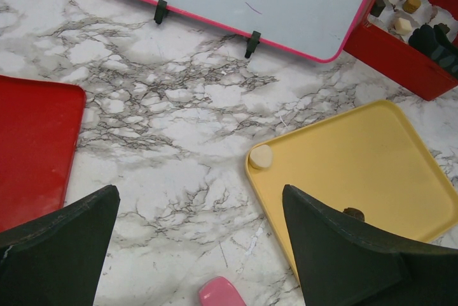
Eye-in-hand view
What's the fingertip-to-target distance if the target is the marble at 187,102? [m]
0.272 m
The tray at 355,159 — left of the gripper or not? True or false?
false
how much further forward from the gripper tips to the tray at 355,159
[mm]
186 mm
